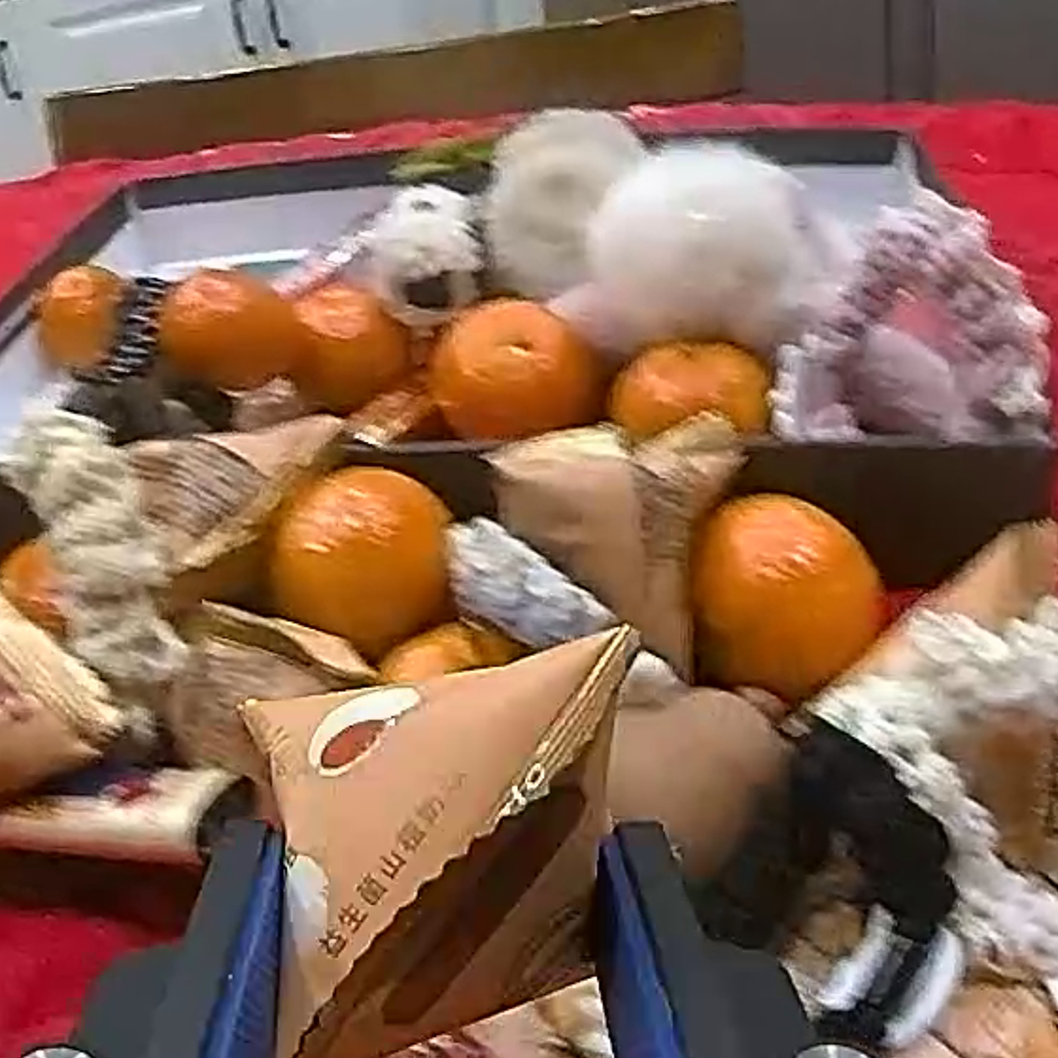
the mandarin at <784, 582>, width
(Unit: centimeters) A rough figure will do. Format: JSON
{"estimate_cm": 4}
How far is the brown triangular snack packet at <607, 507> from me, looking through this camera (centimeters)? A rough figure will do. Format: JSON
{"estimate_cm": 21}
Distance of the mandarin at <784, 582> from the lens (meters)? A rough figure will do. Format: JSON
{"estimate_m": 0.21}
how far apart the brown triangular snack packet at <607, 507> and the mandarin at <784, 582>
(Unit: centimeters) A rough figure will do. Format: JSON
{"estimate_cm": 4}
